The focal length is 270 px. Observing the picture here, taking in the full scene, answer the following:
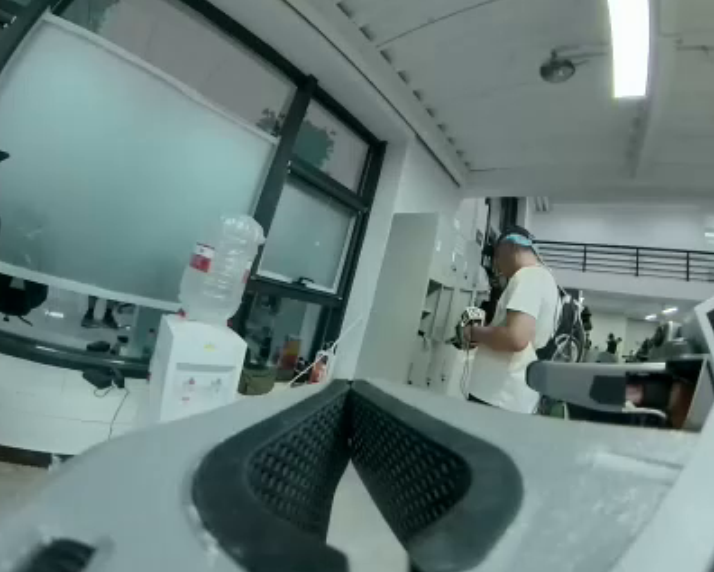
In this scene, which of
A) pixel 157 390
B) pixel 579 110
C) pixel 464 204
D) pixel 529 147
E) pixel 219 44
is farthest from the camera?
pixel 464 204

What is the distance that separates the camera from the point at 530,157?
244.8 centimetres

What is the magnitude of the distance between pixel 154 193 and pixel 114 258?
1.314 ft

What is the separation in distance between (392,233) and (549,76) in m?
1.521

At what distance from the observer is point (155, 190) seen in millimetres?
1188

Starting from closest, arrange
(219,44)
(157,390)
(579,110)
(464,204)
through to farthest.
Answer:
(157,390), (219,44), (579,110), (464,204)

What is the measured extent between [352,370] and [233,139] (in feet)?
6.005

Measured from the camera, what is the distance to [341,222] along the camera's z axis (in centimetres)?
224.1

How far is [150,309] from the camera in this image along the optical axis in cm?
138.4

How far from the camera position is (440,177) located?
276.6cm

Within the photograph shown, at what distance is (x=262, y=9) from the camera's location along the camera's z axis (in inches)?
42.55

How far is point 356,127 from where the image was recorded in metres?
2.162

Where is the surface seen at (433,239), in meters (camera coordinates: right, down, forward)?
(0.550, -0.329, 1.890)

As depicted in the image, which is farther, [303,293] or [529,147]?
[529,147]

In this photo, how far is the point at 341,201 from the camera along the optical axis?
210.7 centimetres

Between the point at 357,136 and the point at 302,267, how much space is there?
131.8 cm

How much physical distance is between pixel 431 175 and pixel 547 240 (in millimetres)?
6135

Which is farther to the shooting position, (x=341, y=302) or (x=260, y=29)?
(x=341, y=302)

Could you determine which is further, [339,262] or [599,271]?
[599,271]

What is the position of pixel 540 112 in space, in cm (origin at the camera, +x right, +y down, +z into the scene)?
(158.8, -142.7, 179.4)

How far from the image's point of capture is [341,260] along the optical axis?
2.305 m

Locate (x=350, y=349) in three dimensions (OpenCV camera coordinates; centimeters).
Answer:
(-4.9, 50.1, 215.4)

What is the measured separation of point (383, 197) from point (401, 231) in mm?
417
